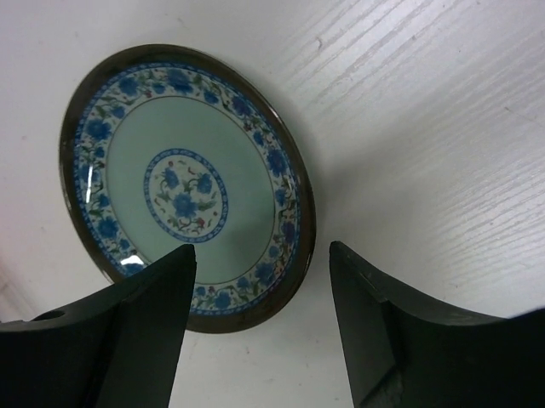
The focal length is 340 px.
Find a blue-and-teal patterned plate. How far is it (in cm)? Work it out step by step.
Pixel: (179, 156)
Edges: (68, 108), (308, 260)
Apparent size = √((308 - 68)² + (260 - 108)²) = 284 px
True size ≈ 14.7 cm
Depth = focal length · true size / apparent size = 340 · 14.7 / 284 = 17.6 cm
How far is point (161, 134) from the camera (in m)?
0.175
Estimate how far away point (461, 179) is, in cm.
13.7
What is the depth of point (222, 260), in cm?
18.8
